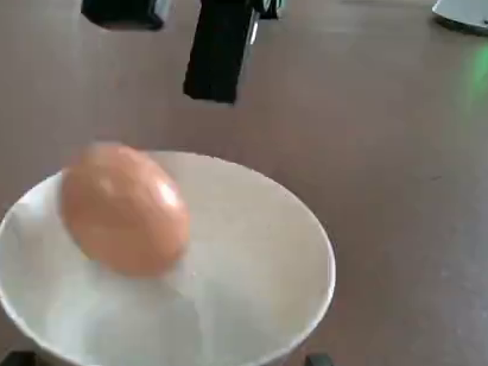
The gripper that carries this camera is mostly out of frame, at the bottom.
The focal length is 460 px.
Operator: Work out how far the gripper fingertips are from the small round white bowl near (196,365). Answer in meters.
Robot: 0.016 meters
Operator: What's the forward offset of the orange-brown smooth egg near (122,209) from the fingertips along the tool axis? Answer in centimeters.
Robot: 1.9 centimeters
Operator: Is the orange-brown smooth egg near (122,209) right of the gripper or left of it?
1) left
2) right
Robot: 1) left
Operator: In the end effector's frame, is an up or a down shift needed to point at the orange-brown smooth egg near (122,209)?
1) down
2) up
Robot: 2) up
